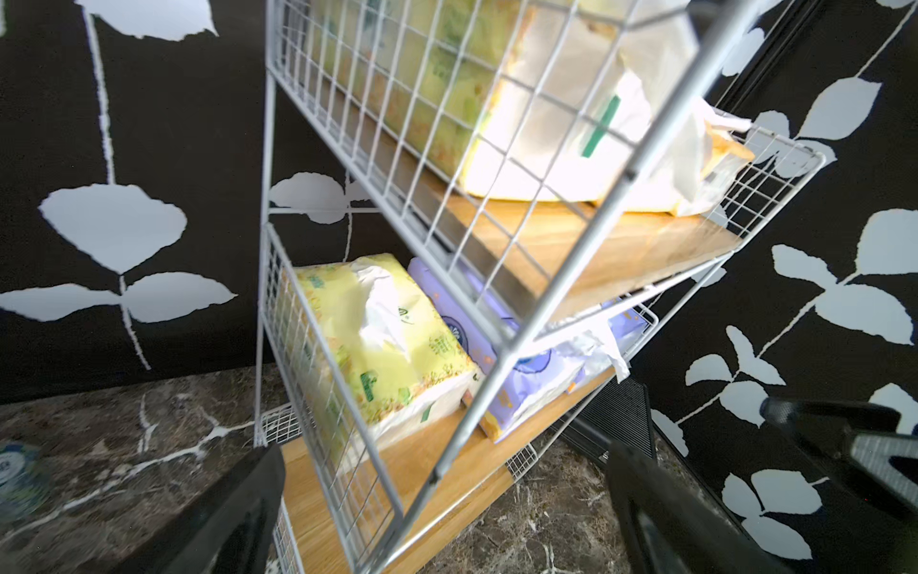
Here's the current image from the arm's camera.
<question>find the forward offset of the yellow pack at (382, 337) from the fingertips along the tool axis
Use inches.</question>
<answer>3.6 in</answer>
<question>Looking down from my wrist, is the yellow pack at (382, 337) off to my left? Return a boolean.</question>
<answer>true</answer>
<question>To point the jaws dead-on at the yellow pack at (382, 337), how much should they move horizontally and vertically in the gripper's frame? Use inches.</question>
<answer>left 1.6 in and down 1.0 in</answer>
